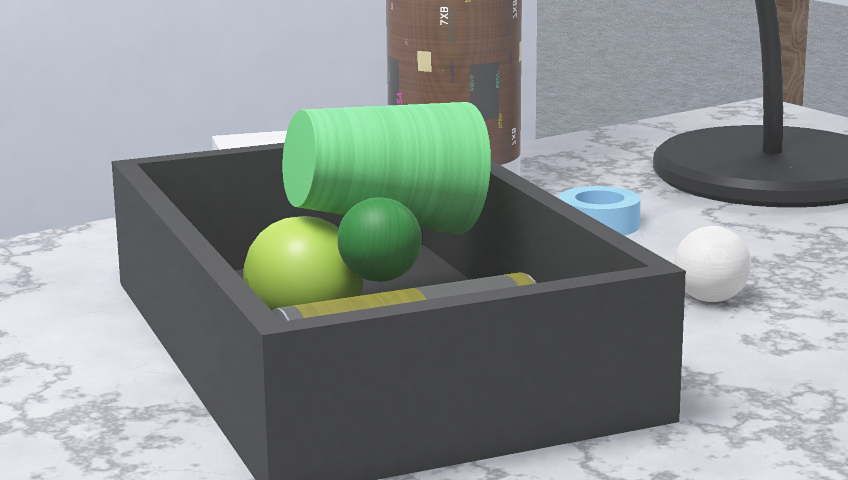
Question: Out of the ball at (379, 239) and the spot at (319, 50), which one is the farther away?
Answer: The spot at (319, 50)

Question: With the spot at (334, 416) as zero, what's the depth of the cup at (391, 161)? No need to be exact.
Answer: Approx. 5 inches

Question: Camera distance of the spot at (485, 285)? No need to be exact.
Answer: Approx. 30 inches

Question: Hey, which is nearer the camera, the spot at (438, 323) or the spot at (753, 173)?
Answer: The spot at (438, 323)

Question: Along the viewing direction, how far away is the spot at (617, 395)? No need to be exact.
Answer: Approx. 29 inches

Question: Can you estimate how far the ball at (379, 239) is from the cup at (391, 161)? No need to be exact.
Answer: Approx. 2 inches

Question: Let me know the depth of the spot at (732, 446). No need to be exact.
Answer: Approx. 28 inches

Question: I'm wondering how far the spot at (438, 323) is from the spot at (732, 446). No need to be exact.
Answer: Approx. 6 inches

